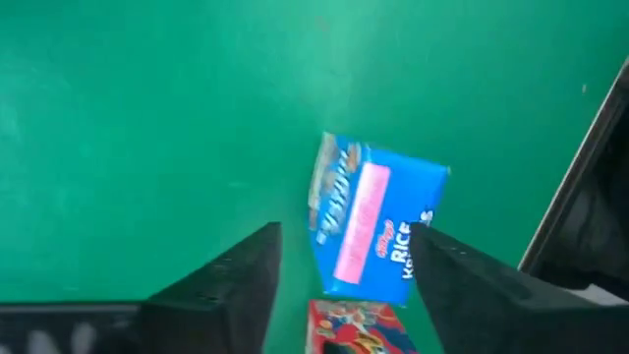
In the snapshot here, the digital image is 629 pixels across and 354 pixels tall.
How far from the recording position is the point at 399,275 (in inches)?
5.71

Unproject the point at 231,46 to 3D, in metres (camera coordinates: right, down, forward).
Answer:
(-0.063, -0.098, 0.234)

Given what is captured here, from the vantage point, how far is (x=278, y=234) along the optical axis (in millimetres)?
102

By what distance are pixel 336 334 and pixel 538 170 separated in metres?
0.234

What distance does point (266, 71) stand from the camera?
0.241 meters

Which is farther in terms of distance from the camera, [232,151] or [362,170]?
[232,151]

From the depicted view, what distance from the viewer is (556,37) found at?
271mm

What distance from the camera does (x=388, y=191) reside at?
0.139m

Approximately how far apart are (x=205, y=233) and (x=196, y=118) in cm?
9.1

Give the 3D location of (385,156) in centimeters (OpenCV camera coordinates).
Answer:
(3.0, -1.0, 13.8)

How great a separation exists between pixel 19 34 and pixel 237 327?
0.269 metres

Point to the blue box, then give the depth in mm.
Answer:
(378, 216), 141 mm

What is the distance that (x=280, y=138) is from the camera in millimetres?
251

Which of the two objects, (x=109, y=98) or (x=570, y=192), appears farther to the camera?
(x=570, y=192)

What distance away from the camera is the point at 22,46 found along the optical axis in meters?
0.214

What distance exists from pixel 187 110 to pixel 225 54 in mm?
50

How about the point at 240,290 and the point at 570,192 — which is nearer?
the point at 240,290

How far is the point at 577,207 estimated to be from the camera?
1.008ft
